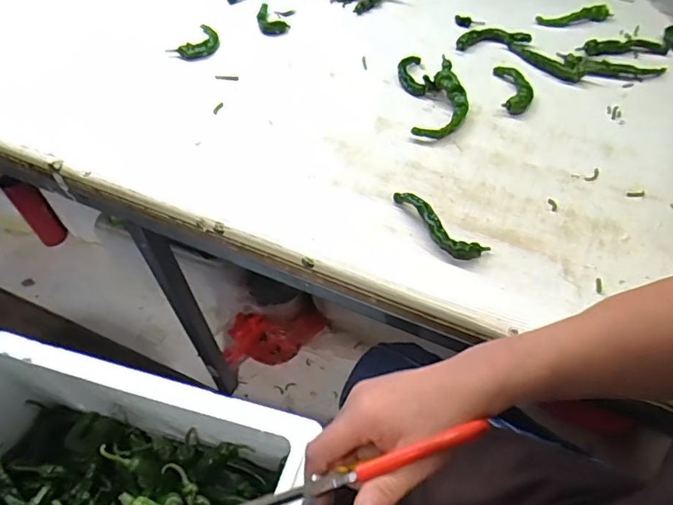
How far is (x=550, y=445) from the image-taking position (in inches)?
20.09

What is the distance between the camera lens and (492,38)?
0.889 m

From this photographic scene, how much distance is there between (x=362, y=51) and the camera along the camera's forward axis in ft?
2.897

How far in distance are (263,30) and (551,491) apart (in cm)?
85.0

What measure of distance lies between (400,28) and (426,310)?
1.942ft

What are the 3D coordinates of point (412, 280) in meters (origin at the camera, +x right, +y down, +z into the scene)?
(0.092, 0.034, 0.623)

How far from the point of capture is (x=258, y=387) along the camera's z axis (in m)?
1.179

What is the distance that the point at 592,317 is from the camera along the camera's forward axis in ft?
1.245

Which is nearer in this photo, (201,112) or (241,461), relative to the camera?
(241,461)

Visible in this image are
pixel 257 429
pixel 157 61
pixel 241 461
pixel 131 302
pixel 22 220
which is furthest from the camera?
pixel 22 220

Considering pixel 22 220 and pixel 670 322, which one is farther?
pixel 22 220

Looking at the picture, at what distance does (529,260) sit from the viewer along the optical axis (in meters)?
0.600

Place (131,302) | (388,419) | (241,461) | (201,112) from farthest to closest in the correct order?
(131,302) → (201,112) → (241,461) → (388,419)

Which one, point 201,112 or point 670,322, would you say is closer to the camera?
point 670,322

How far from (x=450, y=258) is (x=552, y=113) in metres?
0.339

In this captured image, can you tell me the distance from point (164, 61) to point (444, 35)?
485 millimetres

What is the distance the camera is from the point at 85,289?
4.462ft

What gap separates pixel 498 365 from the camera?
1.164 feet

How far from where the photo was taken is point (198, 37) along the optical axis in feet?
3.034

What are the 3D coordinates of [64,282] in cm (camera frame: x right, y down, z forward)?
(-68.0, 7.6, 136.0)

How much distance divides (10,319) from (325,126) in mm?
1169

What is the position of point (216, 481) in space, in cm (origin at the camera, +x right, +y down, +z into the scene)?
(-14.9, 28.6, 66.0)

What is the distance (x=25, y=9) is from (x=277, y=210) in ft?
2.641
